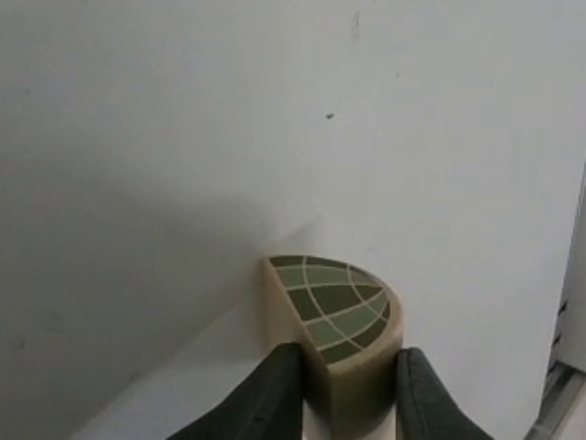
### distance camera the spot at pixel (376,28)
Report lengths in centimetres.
17.5 centimetres

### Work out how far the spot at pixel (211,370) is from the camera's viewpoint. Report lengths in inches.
6.4 inches

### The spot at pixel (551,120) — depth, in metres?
0.297 metres

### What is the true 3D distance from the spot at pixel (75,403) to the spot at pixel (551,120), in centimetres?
23.1 centimetres

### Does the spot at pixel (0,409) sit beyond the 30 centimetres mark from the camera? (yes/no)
no

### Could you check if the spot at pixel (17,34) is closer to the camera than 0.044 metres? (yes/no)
no

